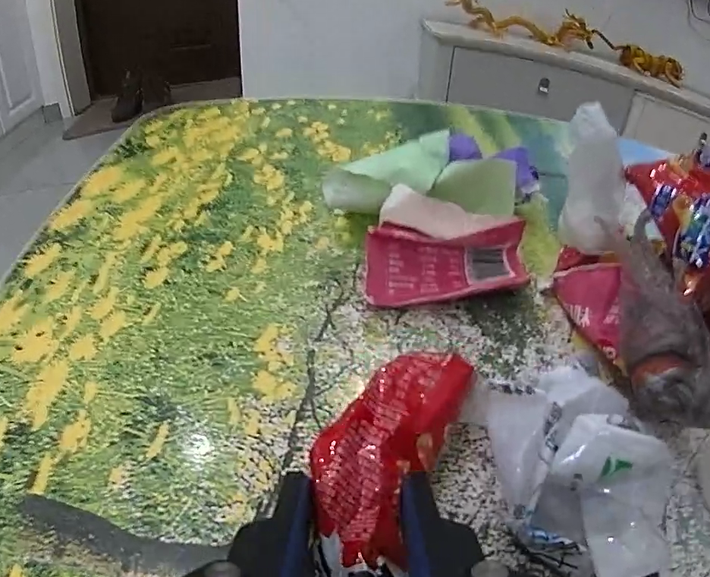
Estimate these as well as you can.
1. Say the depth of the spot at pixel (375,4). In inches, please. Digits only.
51.3
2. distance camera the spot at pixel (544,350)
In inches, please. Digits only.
7.1
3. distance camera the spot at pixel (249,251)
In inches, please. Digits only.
8.8
